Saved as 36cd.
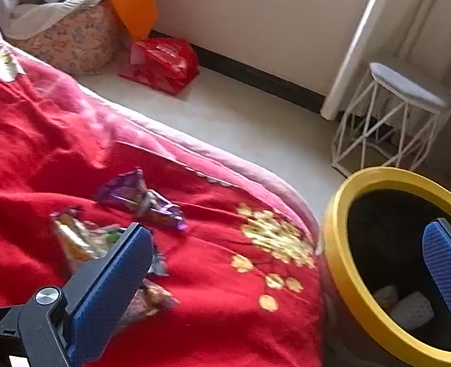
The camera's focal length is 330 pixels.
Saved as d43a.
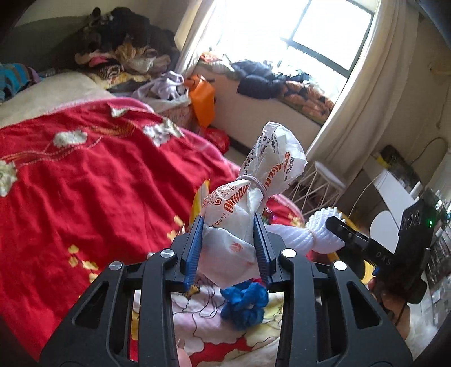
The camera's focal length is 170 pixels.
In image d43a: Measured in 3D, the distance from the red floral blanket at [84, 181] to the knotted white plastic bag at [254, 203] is 272 mm.
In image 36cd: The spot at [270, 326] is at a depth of 239 mm.
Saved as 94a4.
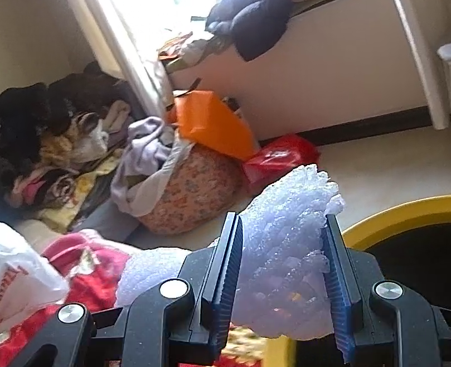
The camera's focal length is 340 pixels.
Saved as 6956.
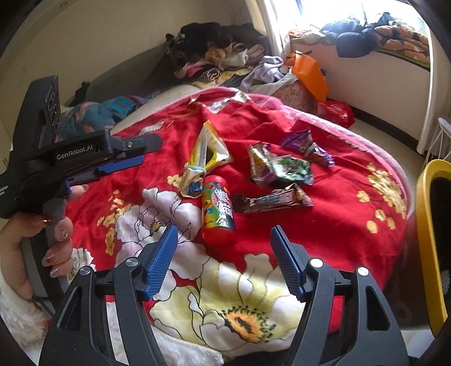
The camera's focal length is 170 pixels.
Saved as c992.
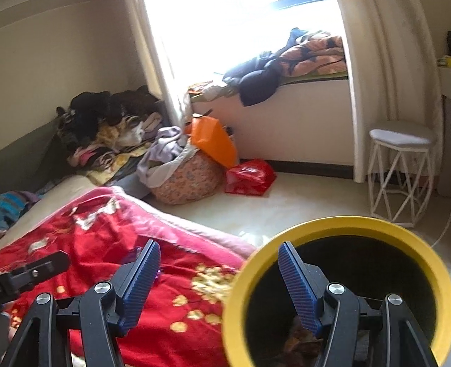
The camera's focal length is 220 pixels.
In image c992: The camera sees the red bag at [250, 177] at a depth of 1429 mm.
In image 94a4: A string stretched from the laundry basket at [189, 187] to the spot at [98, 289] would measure 1044 mm.
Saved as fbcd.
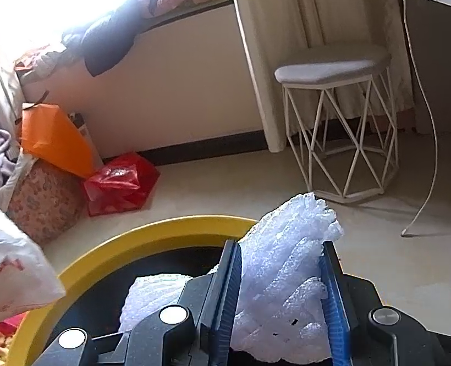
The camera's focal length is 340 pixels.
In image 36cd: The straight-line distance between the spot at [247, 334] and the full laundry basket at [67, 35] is 1291 mm.
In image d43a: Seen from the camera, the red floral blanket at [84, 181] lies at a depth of 219 mm.
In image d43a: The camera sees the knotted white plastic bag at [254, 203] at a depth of 125 mm.
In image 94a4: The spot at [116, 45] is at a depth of 1696 mm.
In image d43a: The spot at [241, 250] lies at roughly 102 mm from the camera.
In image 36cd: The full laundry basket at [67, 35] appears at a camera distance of 1121 mm.
